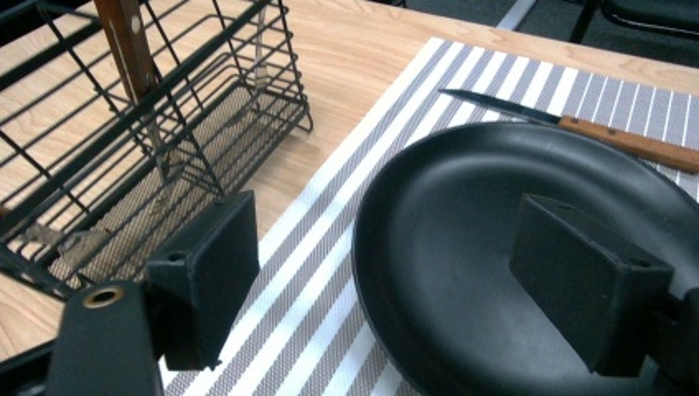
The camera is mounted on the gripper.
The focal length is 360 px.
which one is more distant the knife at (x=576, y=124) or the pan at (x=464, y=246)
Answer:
The knife.
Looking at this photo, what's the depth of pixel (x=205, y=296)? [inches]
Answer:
~2.7 in.
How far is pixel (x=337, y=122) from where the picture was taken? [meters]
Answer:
~0.327 m.
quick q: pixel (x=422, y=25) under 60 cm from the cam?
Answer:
Yes.
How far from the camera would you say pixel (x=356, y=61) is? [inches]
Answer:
~15.0 in.
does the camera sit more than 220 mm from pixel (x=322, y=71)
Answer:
Yes.
